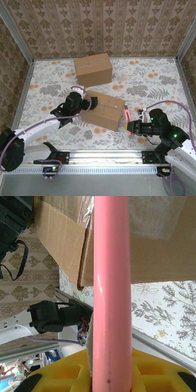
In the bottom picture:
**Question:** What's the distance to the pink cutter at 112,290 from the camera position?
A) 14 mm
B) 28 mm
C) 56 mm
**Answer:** C) 56 mm

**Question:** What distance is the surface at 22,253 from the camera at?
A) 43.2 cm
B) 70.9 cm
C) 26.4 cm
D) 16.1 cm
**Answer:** B) 70.9 cm

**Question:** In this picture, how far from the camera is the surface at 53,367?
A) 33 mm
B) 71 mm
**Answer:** B) 71 mm

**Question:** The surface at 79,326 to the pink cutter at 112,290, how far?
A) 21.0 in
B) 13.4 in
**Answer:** A) 21.0 in

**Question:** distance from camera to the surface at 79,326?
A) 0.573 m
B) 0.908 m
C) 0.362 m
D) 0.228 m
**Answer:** A) 0.573 m

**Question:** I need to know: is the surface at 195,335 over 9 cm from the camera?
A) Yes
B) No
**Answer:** A) Yes

